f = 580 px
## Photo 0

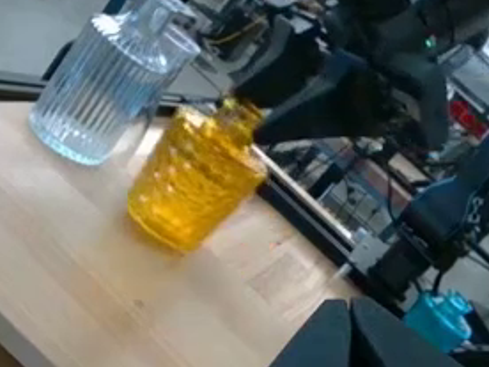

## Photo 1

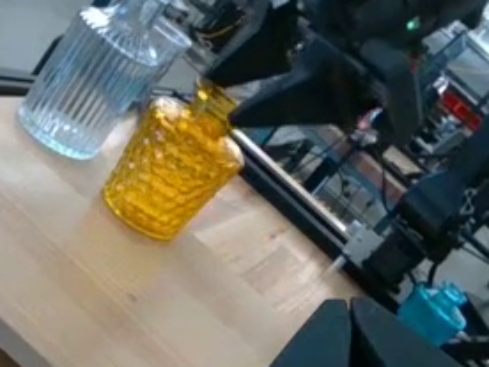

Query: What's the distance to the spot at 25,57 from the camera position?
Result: ~3.103 meters
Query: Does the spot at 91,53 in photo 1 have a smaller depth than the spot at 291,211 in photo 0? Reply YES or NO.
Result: YES
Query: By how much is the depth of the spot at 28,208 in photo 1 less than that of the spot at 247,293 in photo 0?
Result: 0.083 meters
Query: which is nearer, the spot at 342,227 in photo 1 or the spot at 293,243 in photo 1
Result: the spot at 293,243 in photo 1
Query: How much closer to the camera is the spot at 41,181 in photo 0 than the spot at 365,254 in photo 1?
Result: 0.395 meters
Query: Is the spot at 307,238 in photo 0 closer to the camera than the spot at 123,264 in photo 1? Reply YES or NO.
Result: NO
